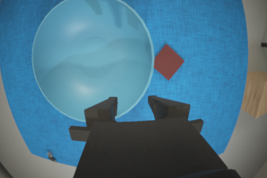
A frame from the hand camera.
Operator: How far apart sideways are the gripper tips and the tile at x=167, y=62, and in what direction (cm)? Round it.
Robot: right: 7 centimeters
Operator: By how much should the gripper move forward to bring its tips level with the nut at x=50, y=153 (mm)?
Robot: 110 millimeters
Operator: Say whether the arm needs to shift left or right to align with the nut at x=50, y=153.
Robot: left
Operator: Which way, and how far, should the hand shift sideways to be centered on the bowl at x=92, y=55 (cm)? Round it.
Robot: left: 7 centimeters
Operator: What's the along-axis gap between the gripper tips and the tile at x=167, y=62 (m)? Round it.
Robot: 0.09 meters
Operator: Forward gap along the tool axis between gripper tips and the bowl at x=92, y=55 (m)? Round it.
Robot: 0.10 meters
